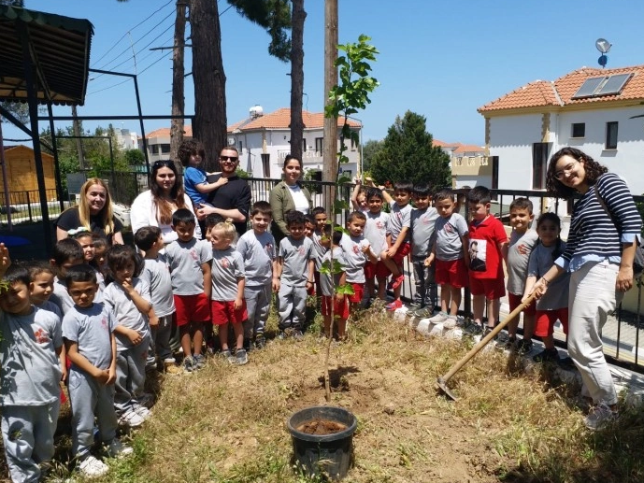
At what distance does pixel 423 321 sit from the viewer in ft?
17.4

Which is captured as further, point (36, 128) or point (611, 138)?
point (611, 138)

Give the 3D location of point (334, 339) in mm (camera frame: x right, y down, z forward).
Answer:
(118, 958, 5299)

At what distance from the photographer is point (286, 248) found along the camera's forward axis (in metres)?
5.27

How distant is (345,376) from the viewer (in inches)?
176

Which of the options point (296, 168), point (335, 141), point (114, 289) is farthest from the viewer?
point (335, 141)

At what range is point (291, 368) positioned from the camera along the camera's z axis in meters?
4.64

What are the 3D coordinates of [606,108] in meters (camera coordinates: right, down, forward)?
(15.18, -7.09, 28.95)

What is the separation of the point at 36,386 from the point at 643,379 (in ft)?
12.9

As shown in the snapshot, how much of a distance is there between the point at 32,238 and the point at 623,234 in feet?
39.5

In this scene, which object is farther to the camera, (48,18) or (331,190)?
(331,190)

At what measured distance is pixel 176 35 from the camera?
17.0 metres

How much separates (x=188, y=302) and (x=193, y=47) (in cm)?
503

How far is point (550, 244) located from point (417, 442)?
1.78 meters

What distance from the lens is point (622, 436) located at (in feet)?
10.7

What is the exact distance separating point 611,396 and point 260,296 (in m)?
2.97

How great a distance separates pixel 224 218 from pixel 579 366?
330 cm

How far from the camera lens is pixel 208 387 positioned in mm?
4320

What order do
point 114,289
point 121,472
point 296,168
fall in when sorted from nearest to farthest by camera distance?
point 121,472, point 114,289, point 296,168

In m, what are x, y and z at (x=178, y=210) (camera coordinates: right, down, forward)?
(-1.25, -0.27, 4.70)

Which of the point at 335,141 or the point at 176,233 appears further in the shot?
the point at 335,141

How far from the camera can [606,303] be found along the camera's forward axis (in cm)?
327

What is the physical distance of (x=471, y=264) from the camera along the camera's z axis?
4738 millimetres
